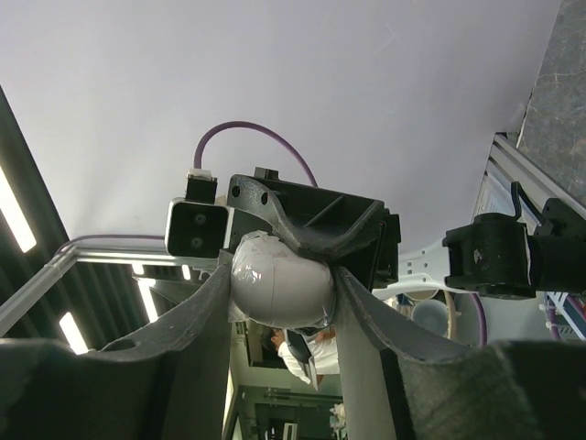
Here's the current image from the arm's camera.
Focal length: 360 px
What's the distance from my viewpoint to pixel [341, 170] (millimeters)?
703 mm.
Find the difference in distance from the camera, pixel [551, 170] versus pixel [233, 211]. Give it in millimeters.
229 mm.
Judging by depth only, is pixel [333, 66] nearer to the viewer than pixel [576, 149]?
No.
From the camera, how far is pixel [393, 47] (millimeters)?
578 mm.
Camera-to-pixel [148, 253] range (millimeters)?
835 mm.
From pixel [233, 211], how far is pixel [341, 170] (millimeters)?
490 mm.
